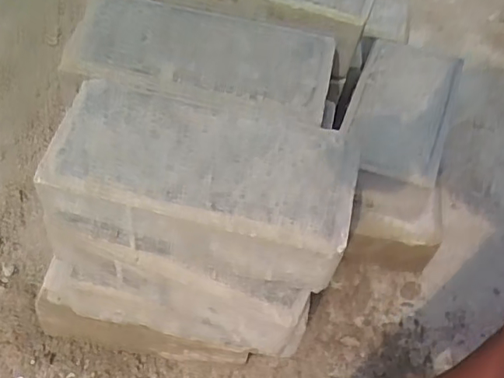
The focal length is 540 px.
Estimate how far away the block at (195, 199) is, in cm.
38.5
